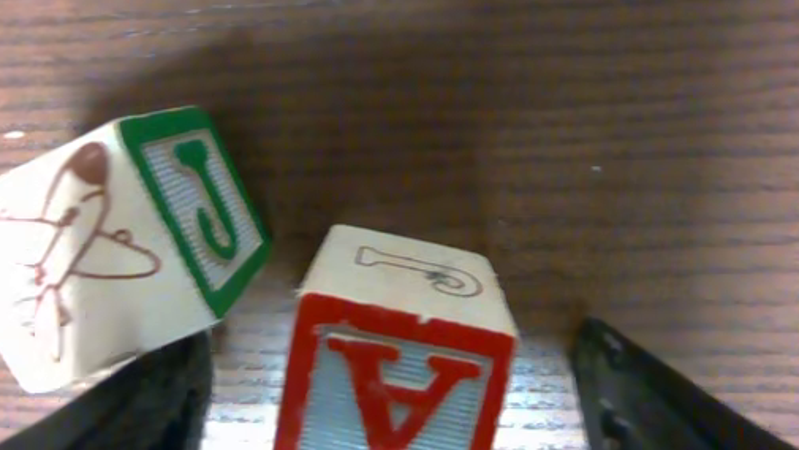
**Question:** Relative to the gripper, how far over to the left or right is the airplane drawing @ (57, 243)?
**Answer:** Probably 42 mm to the left.

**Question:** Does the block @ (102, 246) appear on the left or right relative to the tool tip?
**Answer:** Should be left.

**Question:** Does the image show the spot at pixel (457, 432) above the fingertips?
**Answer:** No.

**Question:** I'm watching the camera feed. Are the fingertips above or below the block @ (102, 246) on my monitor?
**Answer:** In the photo, the fingertips are below the block @ (102, 246).

